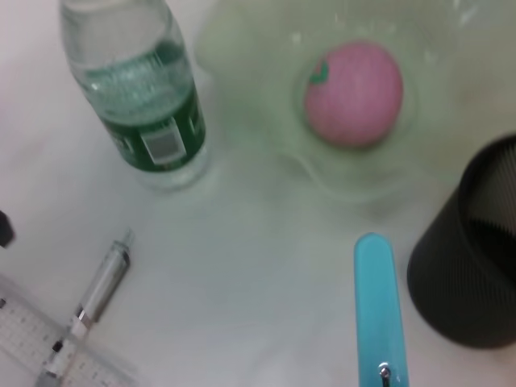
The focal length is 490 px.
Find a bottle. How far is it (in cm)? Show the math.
Pixel: (146, 97)
Edges: (89, 103), (191, 74)
Size in the image = sqrt((191 - 89)**2 + (103 - 74)**2) = 106 px
True size ~ 5.6 cm
Depth = focal length * true size / size in the image = 490 * 5.6 / 106 = 25.9 cm
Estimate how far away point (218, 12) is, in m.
0.327
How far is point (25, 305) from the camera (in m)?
0.304
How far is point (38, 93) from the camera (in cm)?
37.8
